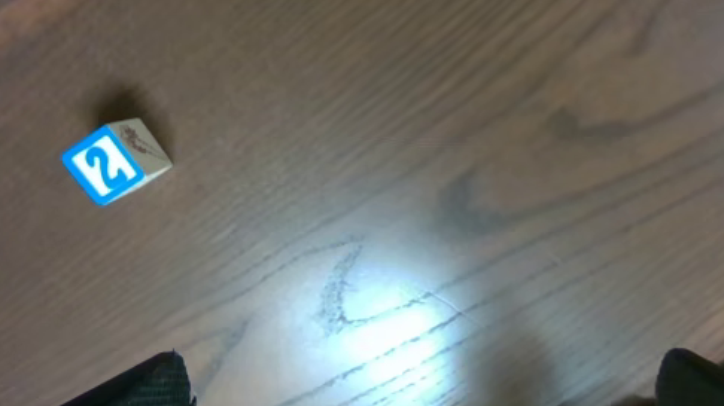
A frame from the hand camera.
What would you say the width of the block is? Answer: 40 millimetres.
